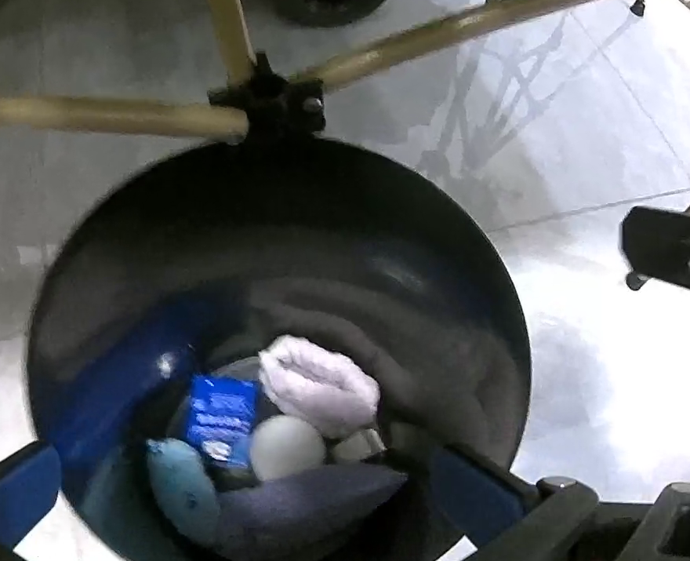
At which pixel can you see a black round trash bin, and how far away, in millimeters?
[94,280], 260 millimeters

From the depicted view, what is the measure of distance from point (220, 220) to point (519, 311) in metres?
0.16

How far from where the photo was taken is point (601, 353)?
56.3 centimetres

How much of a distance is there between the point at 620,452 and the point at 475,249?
0.37 meters

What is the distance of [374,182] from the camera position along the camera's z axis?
29.2 centimetres

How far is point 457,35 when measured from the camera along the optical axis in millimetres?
241

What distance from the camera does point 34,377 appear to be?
0.702ft

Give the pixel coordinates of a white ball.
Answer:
[288, 446]

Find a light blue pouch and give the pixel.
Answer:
[181,488]

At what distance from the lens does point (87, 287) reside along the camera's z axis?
0.26 meters

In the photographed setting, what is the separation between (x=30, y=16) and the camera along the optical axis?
720mm

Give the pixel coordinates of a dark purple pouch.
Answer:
(306, 508)

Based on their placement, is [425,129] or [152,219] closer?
[152,219]

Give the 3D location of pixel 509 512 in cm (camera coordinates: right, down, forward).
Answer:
(3.2, 4.3, 10.2)

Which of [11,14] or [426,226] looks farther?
[11,14]

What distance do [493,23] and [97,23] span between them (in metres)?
0.68

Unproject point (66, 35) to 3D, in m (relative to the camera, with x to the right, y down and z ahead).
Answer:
(-0.377, -0.351, 0.703)

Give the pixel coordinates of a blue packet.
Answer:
(219, 418)

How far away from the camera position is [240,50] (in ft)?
0.81

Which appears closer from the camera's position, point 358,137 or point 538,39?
point 358,137

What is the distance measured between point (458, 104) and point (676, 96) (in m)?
0.40

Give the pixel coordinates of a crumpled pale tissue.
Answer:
[319, 378]

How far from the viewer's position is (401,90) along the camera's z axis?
70.0cm
